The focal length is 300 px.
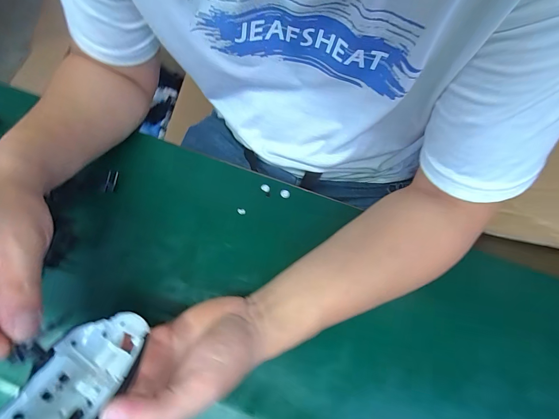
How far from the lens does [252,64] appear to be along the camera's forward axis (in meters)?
0.324

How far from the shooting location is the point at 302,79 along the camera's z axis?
0.334 metres

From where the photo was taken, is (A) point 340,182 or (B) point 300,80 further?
(A) point 340,182

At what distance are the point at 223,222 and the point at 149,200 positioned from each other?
0.095 m

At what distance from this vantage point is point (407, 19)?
0.716 feet

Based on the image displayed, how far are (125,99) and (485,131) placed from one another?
0.386 metres

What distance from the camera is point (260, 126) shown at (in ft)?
1.311

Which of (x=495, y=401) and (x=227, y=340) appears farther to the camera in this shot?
(x=495, y=401)

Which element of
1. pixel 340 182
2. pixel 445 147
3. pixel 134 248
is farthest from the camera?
pixel 340 182

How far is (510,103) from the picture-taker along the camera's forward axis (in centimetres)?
21.3

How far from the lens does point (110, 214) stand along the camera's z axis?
352 millimetres

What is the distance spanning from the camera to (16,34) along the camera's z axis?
1382mm

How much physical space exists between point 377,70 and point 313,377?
0.978 ft

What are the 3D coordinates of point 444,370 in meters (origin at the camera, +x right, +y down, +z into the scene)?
(0.162, 0.158, 0.292)

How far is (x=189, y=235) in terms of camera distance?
1.156 feet

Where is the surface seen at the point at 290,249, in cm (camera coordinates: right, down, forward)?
(1.3, 4.6, 33.8)

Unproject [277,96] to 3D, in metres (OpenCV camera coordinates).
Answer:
(-0.002, -0.139, 0.365)

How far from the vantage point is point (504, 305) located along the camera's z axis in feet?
1.071

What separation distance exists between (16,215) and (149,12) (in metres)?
0.223

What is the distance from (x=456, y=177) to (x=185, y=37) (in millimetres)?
299

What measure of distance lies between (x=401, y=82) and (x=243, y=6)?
0.505ft

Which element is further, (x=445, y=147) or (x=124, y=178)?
(x=124, y=178)

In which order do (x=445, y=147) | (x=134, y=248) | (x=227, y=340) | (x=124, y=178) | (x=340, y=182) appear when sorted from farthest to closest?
(x=340, y=182), (x=124, y=178), (x=134, y=248), (x=445, y=147), (x=227, y=340)
